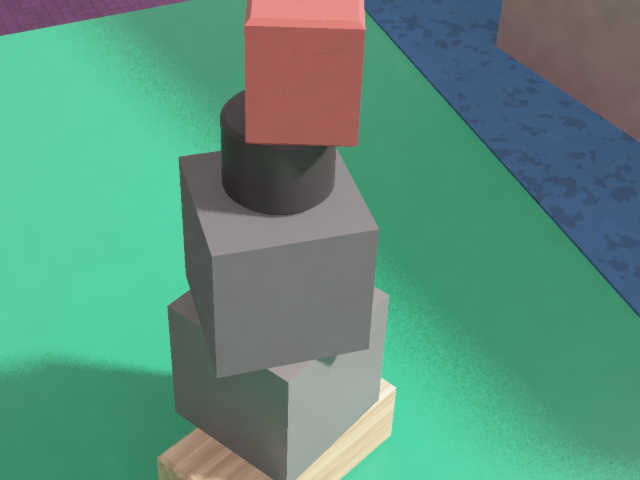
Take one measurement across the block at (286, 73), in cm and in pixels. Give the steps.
Real size ≈ 2.7 cm
Edges: (245, 73), (361, 73)
Apparent size = 361 − 245 = 116 px
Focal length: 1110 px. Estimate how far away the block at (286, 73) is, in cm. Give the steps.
Depth = focal length × real size ÷ apparent size = 1110 × 2.7 ÷ 116 = 25.8 cm
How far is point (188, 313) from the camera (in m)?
0.32
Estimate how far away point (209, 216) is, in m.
0.28
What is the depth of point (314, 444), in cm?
33.1
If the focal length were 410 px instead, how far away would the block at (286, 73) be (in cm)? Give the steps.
Depth = focal length × real size ÷ apparent size = 410 × 2.7 ÷ 116 = 9.5 cm
